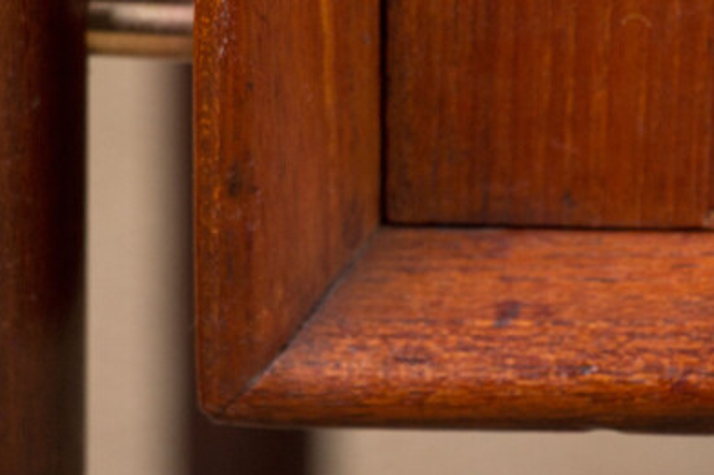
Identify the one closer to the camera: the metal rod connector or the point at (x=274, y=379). point at (x=274, y=379)
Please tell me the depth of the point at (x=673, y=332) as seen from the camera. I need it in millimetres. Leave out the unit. 244
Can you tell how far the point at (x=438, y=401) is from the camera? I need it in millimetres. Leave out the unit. 239
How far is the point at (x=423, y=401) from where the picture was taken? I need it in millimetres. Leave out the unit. 239
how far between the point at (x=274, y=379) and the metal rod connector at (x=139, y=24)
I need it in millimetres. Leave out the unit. 66
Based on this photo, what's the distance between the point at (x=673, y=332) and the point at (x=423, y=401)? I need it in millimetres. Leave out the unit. 27
